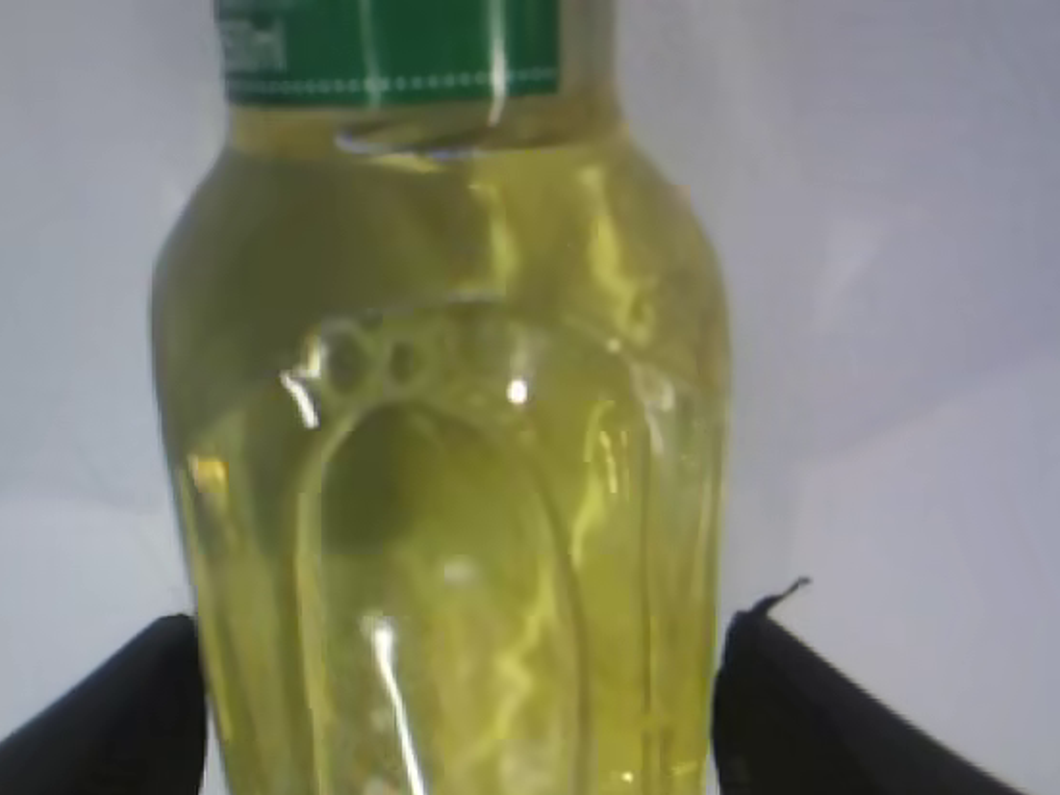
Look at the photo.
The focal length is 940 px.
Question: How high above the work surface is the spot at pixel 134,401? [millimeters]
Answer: Its height is 0 mm.

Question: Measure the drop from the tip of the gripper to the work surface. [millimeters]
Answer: I'd estimate 41 mm.

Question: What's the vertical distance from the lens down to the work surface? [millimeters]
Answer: It's 137 mm up.

